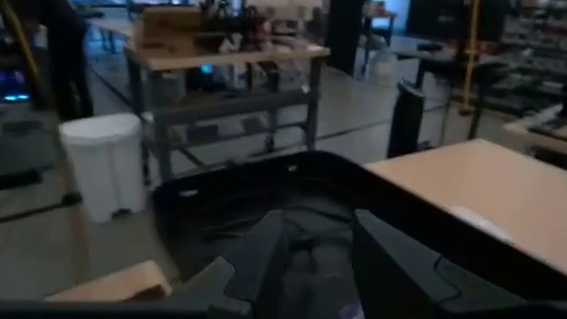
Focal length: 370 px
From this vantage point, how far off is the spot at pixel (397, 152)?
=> Estimated at 67.8 in.
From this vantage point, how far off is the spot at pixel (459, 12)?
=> Estimated at 85.4 in.
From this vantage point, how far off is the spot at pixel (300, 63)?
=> Estimated at 105.1 in.
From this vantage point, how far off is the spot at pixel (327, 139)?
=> Estimated at 133.2 in.
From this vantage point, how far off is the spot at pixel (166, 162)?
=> Estimated at 91.4 in.
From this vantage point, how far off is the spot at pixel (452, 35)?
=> Estimated at 87.9 in.
